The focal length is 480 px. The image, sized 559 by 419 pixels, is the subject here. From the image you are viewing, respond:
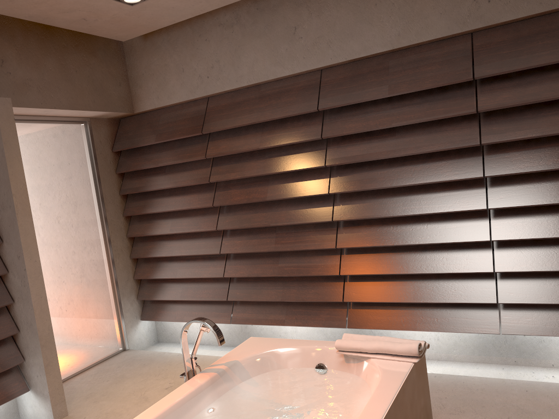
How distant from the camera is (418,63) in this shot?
2990 millimetres

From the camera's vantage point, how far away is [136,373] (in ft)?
11.8

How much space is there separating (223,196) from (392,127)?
54.6 inches

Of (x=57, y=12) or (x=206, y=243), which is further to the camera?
(x=206, y=243)

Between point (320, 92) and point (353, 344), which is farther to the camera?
point (320, 92)

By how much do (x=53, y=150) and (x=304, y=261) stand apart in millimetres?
2109

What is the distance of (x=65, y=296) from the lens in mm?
3727

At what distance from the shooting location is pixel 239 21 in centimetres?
353

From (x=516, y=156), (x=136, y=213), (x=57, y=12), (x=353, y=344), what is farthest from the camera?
(x=136, y=213)

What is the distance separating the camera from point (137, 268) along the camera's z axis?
4.31 meters

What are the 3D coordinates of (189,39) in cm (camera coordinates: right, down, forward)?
(-70, -132, 375)

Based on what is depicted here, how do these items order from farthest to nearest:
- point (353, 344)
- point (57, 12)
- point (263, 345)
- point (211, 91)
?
1. point (211, 91)
2. point (57, 12)
3. point (263, 345)
4. point (353, 344)

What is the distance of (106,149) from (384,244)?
8.20ft

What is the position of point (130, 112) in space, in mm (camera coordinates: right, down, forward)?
(-1260, -818, 4085)

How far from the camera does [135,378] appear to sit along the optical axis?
3518 mm

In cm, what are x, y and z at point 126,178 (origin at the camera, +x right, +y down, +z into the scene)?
(-135, -27, 426)

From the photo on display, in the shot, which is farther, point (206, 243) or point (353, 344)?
point (206, 243)

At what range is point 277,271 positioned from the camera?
3.59 metres

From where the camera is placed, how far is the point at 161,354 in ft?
12.9

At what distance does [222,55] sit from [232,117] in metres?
0.47

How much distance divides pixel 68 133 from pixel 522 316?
3.51 metres

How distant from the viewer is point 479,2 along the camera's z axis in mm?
2776

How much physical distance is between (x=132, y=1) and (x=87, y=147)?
146 centimetres
